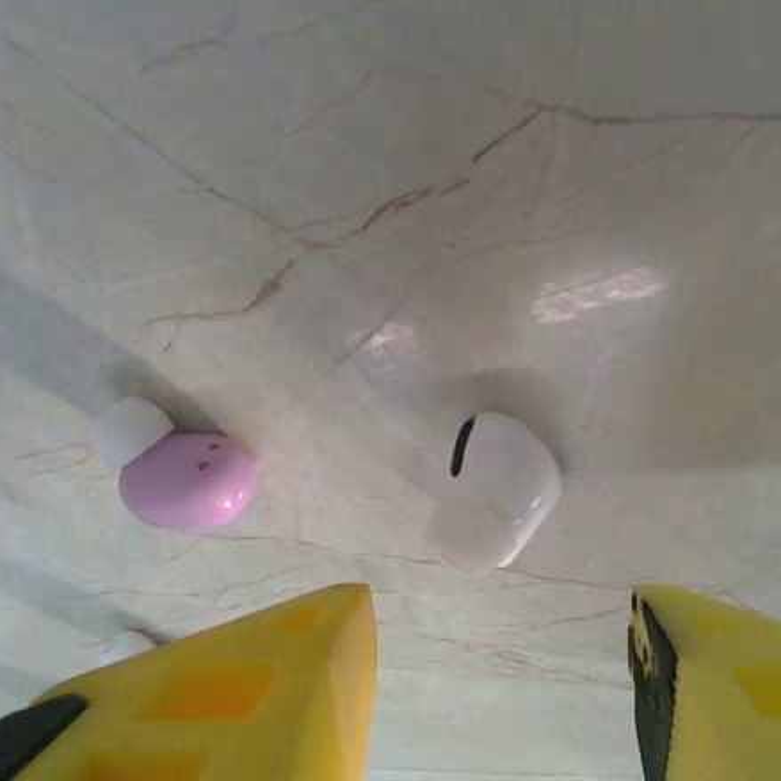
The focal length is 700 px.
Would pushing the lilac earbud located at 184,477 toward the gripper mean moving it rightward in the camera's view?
yes

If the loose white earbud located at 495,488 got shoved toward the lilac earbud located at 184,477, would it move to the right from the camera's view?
no

